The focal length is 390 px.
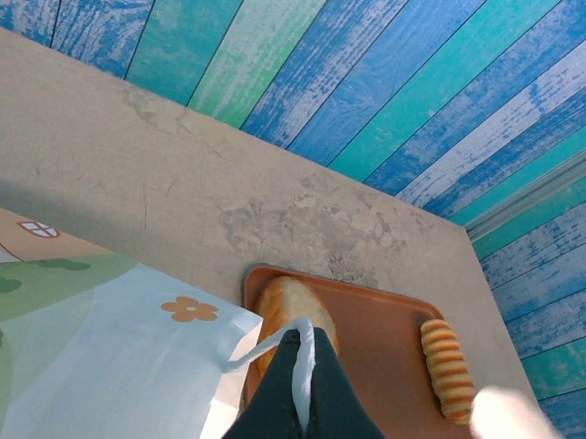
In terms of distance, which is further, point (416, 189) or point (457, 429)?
point (416, 189)

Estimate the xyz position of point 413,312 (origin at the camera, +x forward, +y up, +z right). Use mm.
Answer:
(626, -151, 196)

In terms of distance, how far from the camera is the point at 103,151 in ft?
1.506

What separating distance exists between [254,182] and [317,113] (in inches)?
6.76

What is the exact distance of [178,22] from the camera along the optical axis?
51.1cm

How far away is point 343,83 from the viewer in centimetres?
61.3

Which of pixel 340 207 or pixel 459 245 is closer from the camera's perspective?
pixel 340 207

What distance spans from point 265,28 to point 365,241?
1.201ft

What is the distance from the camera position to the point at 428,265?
74.2cm

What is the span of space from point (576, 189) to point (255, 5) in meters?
0.749

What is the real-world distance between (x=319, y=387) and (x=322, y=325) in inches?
14.19

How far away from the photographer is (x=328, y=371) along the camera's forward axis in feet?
0.232

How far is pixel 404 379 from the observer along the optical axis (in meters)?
0.531

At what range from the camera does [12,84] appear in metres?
0.438

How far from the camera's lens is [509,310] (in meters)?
0.847

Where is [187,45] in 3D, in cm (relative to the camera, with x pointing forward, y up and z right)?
(53.6, 24.2, -14.7)

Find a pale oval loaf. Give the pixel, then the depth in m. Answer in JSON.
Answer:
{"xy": [290, 309], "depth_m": 0.417}

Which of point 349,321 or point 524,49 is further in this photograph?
point 524,49
